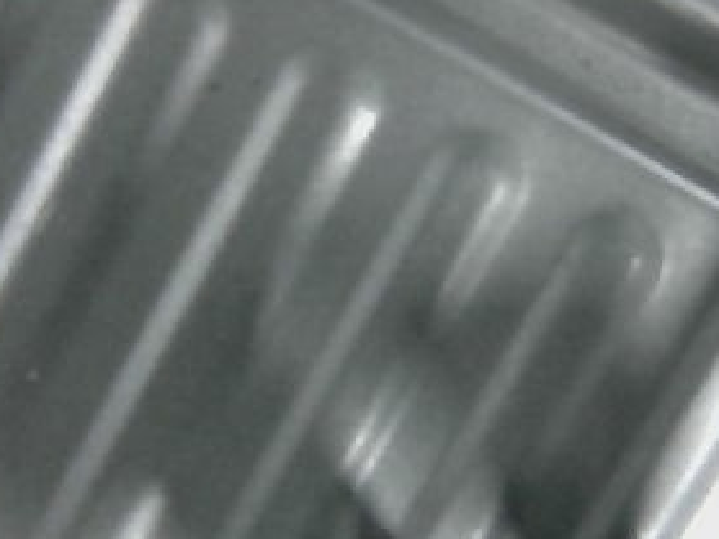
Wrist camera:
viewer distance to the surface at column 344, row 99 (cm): 15
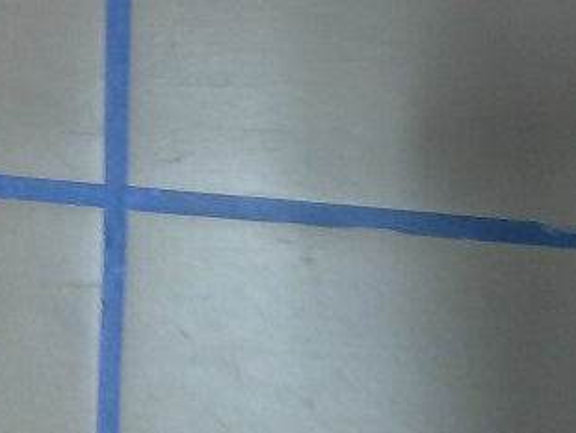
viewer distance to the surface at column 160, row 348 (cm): 38
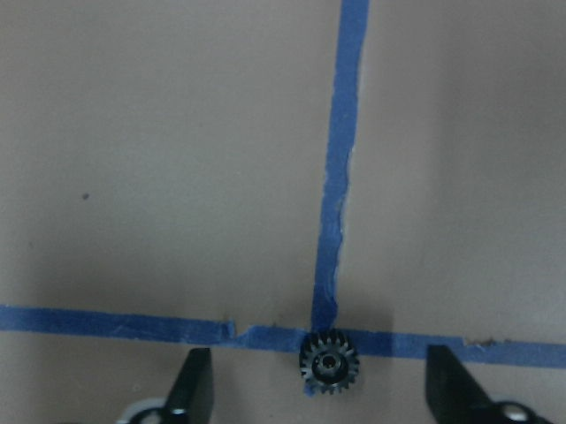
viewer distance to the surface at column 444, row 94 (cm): 15
